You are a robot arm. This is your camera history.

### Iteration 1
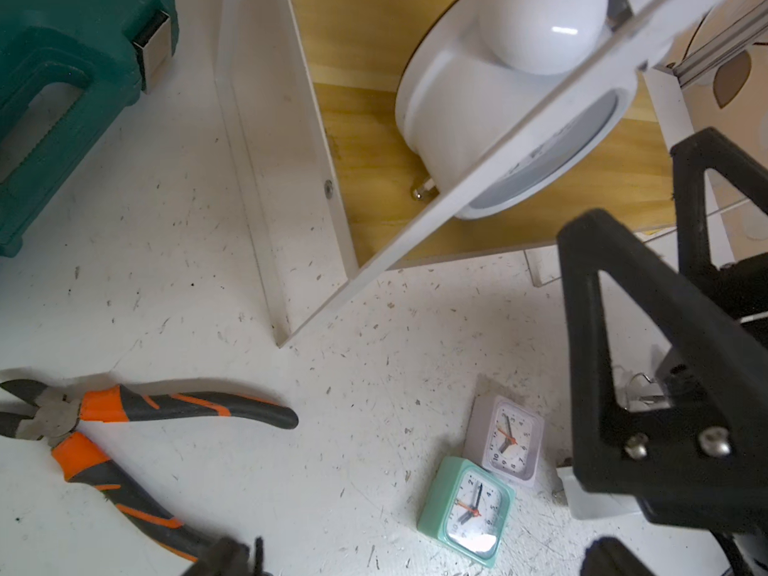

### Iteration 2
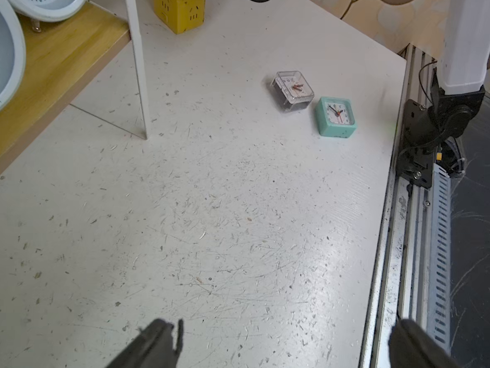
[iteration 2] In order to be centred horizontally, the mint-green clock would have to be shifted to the left.
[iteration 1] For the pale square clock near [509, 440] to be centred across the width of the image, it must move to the left.
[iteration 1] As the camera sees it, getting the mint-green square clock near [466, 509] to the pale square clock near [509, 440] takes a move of 4cm to the right, 4cm up and 4cm forward.
